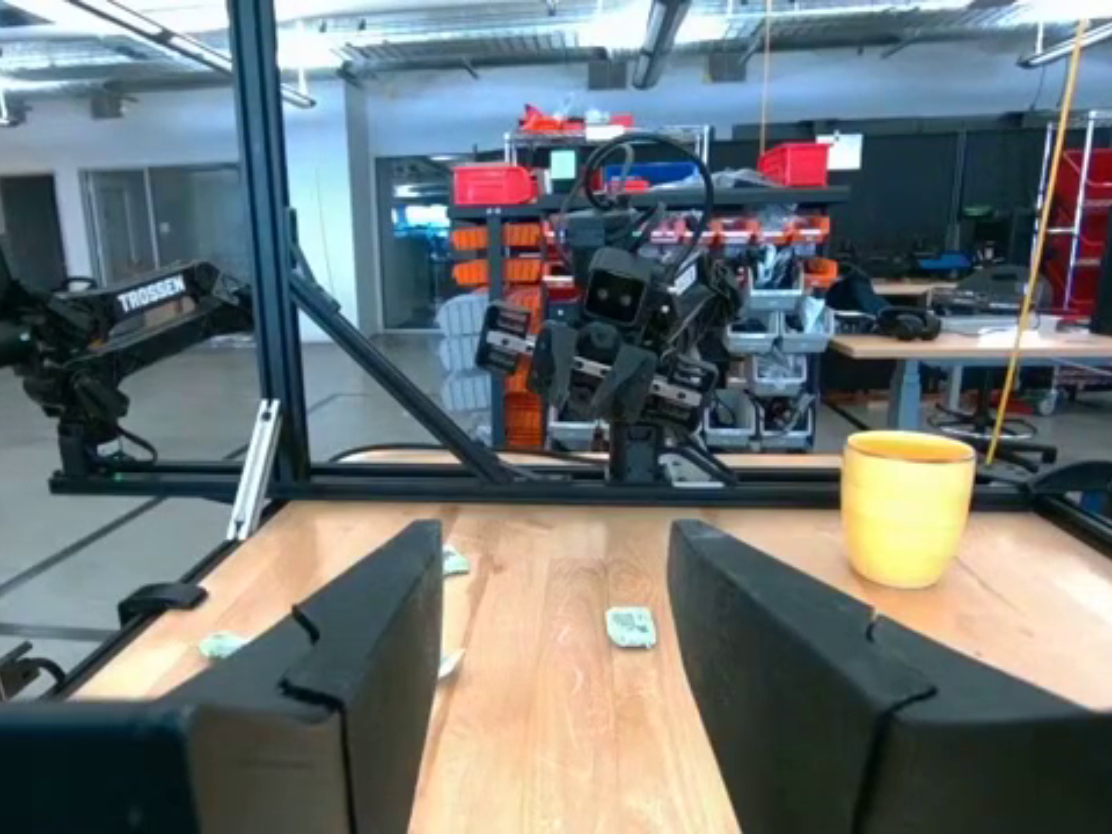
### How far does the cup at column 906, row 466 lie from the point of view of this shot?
It's 20.6 in away.

